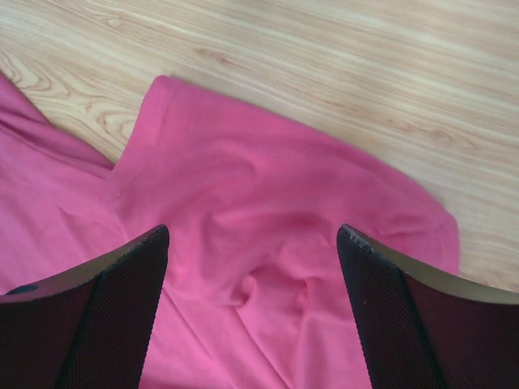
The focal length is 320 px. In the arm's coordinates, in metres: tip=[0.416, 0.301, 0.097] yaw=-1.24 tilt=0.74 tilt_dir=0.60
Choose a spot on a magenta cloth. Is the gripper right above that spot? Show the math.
Magenta cloth: at (253, 190)
Going straight down, the gripper lands at: (276, 209)
Gap right in the picture ≈ -0.017 m
Gap up in the picture ≈ 0.011 m
Picture right, in the arm's axes = (cos(yaw), sin(yaw)) = (cos(-1.24), sin(-1.24)) = (0.325, -0.946)
Picture up, in the arm's axes = (-sin(yaw), cos(yaw)) = (0.946, 0.325)
Move = gap right × picture right + gap up × picture up = -0.017 × (0.325, -0.946) + 0.011 × (0.946, 0.325) = (0.005, 0.020) m
Target = tip + move = (0.416, 0.301) + (0.005, 0.020) = (0.421, 0.321) m
Distance to move = √(0.005² + 0.020²) = 0.021 m
Lined up (within 0.02 m)? 0.021 ≥ 0.02, so no
